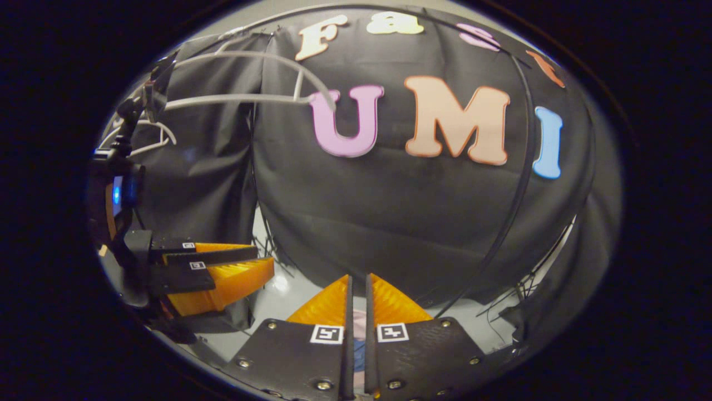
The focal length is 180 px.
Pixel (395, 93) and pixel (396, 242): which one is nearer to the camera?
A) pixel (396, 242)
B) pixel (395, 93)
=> B)
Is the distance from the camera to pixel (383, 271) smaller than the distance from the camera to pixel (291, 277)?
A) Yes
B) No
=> A)
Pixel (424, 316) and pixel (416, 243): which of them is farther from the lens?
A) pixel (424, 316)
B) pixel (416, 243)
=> B)
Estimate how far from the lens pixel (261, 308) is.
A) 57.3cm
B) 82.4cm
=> B)
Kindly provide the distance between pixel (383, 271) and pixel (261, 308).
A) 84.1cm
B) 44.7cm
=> A)
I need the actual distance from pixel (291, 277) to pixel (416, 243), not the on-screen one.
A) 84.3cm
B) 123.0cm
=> A)
